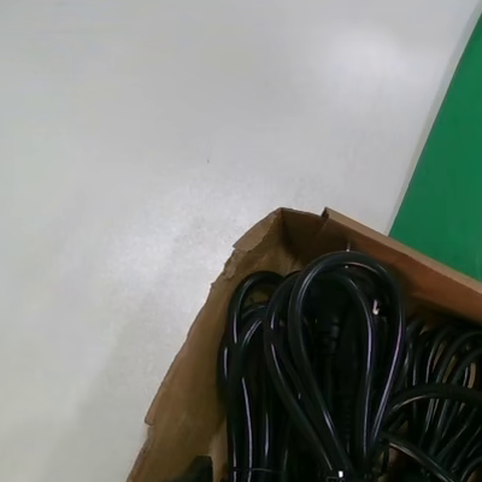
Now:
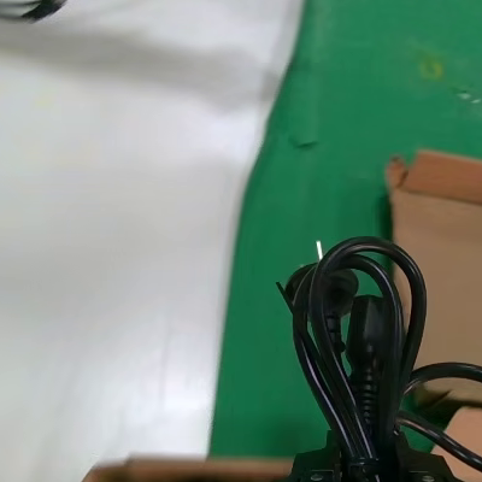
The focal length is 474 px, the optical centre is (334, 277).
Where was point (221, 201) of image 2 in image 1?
[459, 5]
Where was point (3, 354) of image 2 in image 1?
[196, 69]
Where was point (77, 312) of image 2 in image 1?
[281, 57]
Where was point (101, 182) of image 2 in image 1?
out of view
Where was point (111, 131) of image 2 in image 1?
out of view
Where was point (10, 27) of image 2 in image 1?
out of view
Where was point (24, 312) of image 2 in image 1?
[227, 35]
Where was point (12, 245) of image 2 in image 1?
out of view
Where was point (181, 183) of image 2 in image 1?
out of view
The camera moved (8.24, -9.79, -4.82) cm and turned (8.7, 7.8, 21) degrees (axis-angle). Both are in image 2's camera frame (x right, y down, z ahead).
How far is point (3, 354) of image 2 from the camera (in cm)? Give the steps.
Same point in image 1: (196, 69)
Lens distortion: too large to triangulate
Estimated depth ~ 34.3 cm
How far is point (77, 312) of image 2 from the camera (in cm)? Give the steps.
Same point in image 1: (281, 57)
Lens distortion: small
Without the rotation = (281, 57) rotated by (-8.7, -7.8, -21) degrees = (158, 176)
Parallax in y = 176 - 312 = -136 px
Pixels from centre = 176 - 277 = -101 px
Depth = (focal length * move down - pixels from centre * move ahead) / parallax = (474 * (-9.79) - (-101) * (-4.82)) / (-136) = (-4640.46 - 486.82) / (-136) = -5127.28 / (-136) = 37.7 cm
